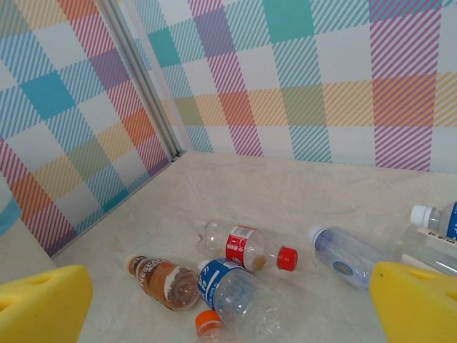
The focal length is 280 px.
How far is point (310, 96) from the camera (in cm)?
55.0
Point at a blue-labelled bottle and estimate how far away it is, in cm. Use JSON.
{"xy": [348, 255], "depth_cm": 34.2}
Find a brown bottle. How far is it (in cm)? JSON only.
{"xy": [172, 284], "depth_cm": 36.7}
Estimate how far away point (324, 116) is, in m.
0.56
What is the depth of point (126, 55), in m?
0.77
